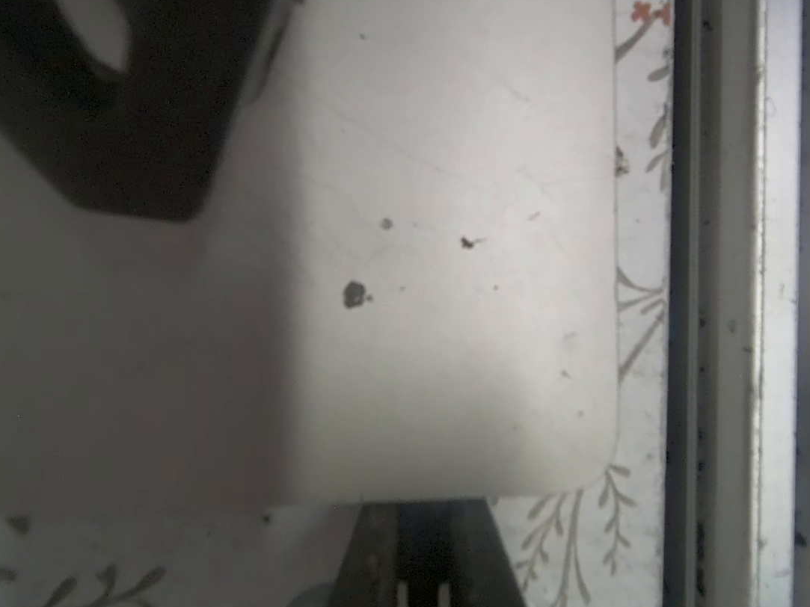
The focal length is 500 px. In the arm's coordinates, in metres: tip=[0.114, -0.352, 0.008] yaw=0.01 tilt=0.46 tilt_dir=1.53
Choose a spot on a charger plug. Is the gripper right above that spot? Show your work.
Charger plug: pixel (424, 552)
Where the gripper would land: (439, 497)
Error right in the image ~ -0.003 m
Error up in the image ~ 0.007 m, after correcting for the viewing angle (in raw pixels, the point is below the landing spot)
Image right, in the arm's axes = (cos(yaw), sin(yaw)) = (cos(0.01), sin(0.01)) = (1.000, 0.010)
Image up, in the arm's axes = (-sin(yaw), cos(yaw)) = (-0.010, 1.000)
Move = error right * image right + error up * image up = -0.003 * (1.000, 0.010) + 0.007 * (-0.010, 1.000) = (-0.003, 0.007) m
Target = tip + move = (0.114, -0.352) + (-0.003, 0.007) = (0.111, -0.345) m
Distance to move = sqrt((-0.003)**2 + 0.007**2) = 0.008 m
Lined up (within 0.02 m)? 0.008 < 0.02, so yes
